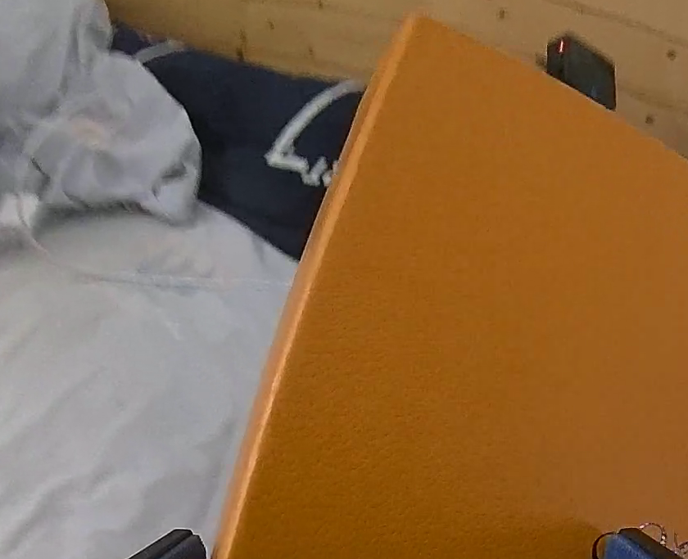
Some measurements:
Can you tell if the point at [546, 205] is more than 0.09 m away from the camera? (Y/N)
Y
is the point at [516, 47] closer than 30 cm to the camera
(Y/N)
N
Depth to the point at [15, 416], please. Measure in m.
approximately 0.422 m
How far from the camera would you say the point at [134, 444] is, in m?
approximately 0.415 m
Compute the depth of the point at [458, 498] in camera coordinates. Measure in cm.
approximately 12.2 cm
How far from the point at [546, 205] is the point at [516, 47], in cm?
approximately 73.6 cm
